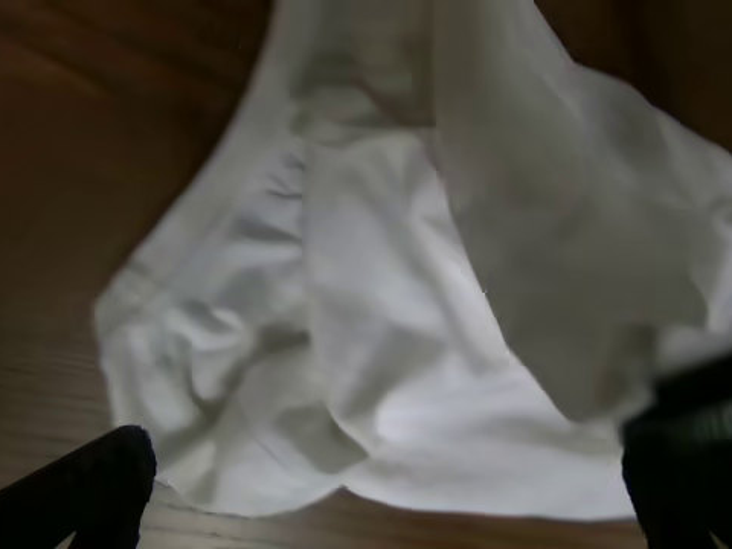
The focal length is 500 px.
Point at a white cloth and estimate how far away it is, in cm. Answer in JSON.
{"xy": [314, 371], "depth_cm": 20.3}
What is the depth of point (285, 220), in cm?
21.5
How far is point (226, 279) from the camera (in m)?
0.206
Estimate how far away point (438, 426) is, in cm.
24.1
